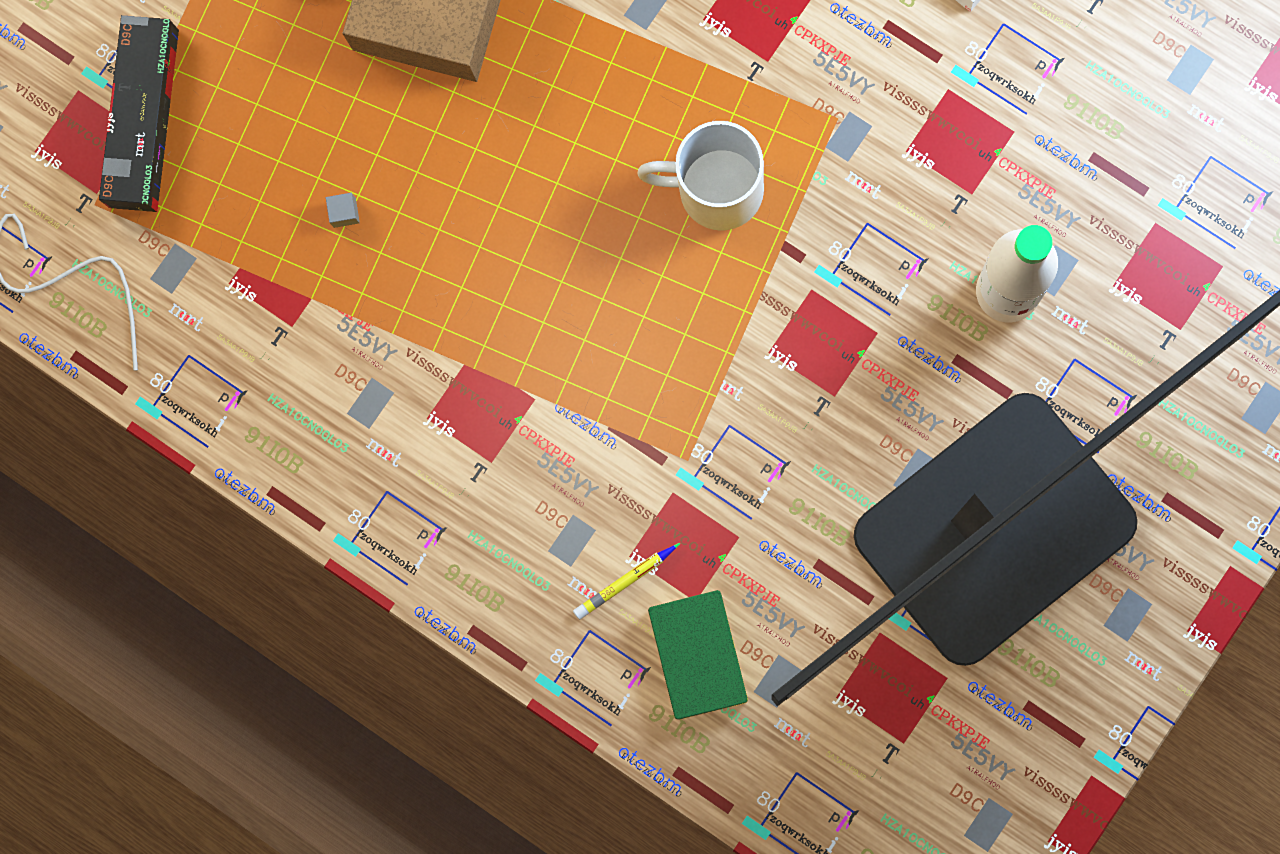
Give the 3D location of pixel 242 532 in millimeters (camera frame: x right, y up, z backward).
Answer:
(-507, -135, -3193)

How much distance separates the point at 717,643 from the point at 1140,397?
0.450 m

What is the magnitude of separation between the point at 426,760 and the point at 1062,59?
129.4cm

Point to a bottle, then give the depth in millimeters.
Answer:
(1017, 274), 2143 millimeters

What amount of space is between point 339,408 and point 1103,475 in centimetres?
70.7

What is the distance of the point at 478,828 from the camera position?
9.513 feet

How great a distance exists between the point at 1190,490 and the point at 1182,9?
0.451m

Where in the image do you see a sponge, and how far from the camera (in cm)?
(697, 655), 226.1 cm

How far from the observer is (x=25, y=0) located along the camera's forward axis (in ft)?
7.863

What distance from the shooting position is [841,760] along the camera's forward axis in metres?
2.271

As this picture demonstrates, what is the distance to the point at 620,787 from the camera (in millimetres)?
3129

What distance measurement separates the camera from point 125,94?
2.340 metres

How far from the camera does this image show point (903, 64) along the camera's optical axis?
234.5cm

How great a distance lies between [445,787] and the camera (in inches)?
121.56

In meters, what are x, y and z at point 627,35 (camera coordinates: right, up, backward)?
(-0.012, 0.369, -2.361)

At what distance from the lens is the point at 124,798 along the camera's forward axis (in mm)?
3160
